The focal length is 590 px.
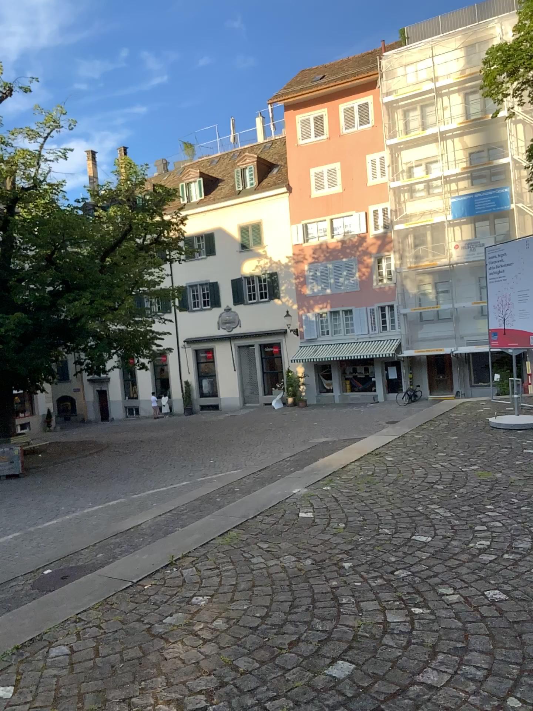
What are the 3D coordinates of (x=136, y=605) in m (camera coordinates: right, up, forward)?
(-0.65, -1.29, 2.97)

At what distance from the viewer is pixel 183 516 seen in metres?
4.60

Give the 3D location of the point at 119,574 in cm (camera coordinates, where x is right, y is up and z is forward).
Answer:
(-82, -128, 334)

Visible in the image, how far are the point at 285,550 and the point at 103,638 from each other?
50.1 inches

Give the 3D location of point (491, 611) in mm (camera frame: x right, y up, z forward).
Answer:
(1011, -1177, 2658)

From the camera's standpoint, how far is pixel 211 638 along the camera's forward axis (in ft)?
8.52

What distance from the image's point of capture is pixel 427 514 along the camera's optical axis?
4.10 m

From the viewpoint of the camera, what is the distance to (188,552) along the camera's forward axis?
368 cm

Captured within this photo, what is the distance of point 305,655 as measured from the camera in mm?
2406

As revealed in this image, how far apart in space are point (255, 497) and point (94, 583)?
1.85 metres

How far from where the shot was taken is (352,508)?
438 centimetres

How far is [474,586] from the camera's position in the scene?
9.55 ft

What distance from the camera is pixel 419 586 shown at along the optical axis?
295 centimetres

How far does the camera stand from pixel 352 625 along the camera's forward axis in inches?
103
